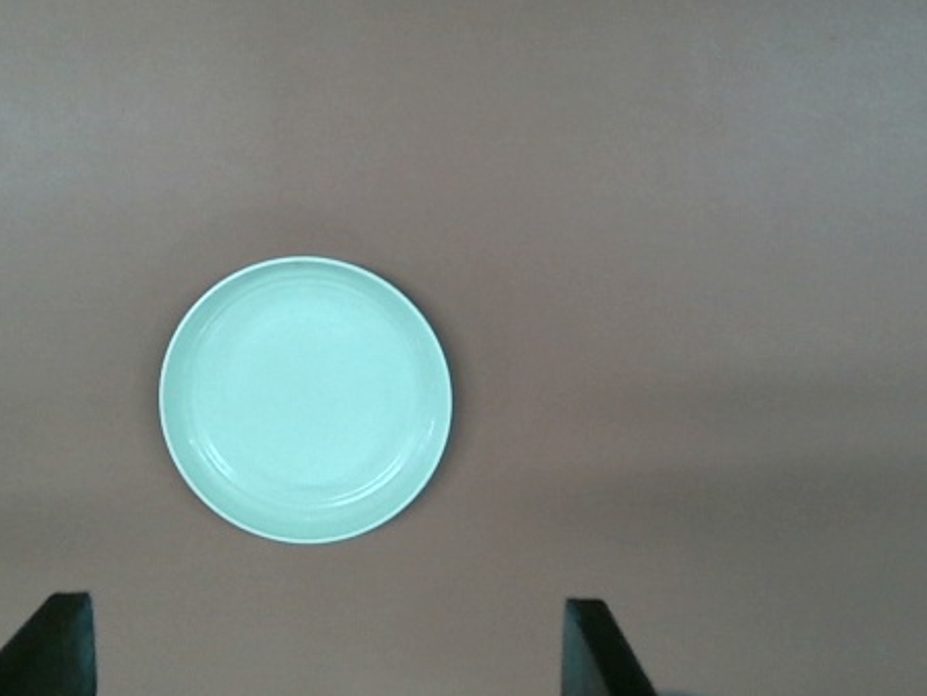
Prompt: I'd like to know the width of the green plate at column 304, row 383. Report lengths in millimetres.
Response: The green plate at column 304, row 383: about 198 mm.

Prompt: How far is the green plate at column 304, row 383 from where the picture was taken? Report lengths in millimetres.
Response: Looks like 558 mm.

